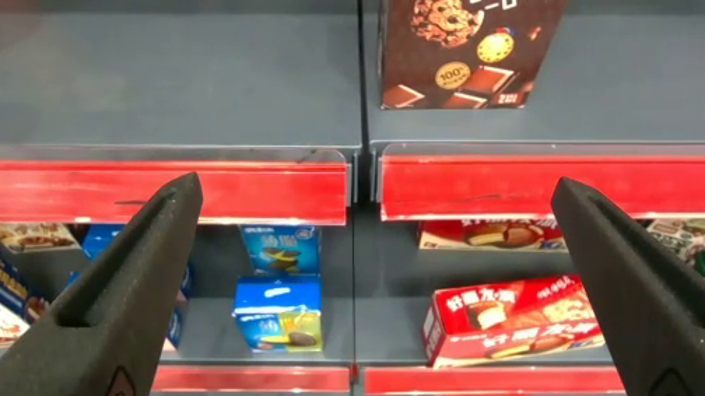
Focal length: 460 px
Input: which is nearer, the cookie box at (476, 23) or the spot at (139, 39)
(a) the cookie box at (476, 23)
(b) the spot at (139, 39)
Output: a
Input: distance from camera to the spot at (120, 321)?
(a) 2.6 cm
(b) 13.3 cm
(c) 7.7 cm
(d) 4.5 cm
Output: c
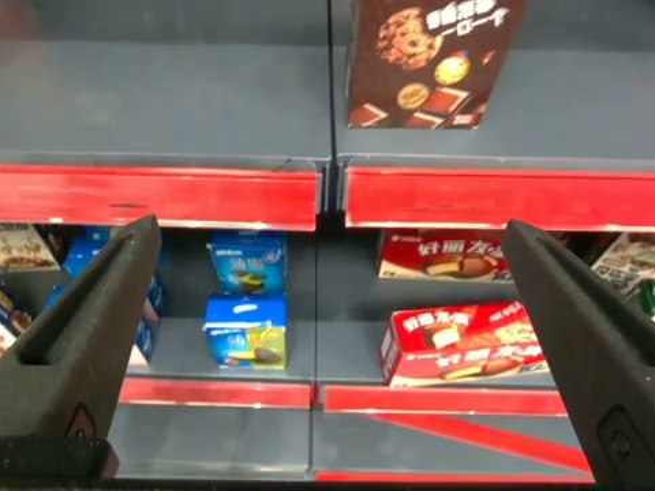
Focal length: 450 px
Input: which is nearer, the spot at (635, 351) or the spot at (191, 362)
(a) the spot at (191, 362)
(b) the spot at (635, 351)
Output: b
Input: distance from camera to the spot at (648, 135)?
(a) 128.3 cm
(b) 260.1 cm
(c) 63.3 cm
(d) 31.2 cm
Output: d
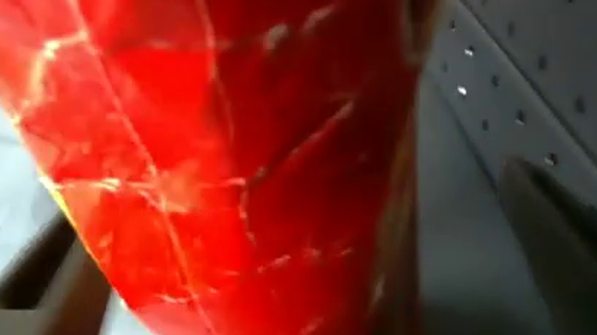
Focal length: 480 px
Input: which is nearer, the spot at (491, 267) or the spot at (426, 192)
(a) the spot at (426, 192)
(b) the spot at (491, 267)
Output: b
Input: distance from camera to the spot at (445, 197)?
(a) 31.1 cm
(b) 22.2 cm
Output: b
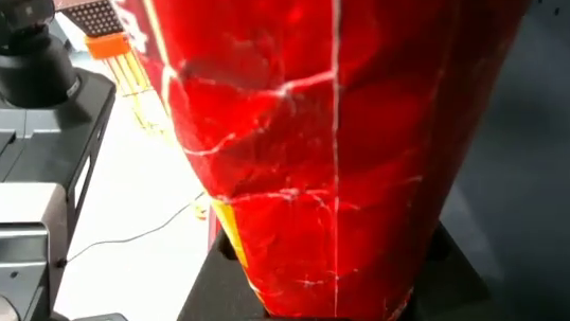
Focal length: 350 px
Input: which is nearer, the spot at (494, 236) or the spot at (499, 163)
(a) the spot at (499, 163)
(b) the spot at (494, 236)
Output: b
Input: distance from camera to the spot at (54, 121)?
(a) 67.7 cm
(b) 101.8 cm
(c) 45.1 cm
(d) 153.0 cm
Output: c
